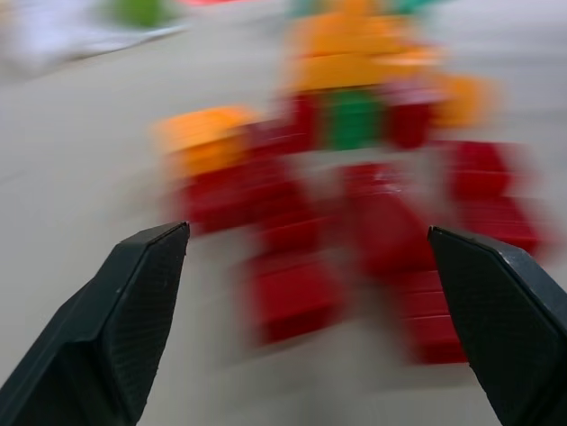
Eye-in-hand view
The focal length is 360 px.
[request] Find a green block and give the pixel.
[reply] (355,119)
[request] am i right that the point at (320,368) is further from camera than the point at (71,22)
(Y/N)
[reply] N
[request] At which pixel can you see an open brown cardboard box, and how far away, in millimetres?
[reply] open brown cardboard box not visible
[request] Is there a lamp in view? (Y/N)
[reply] N
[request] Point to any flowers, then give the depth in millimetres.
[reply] no flowers in view
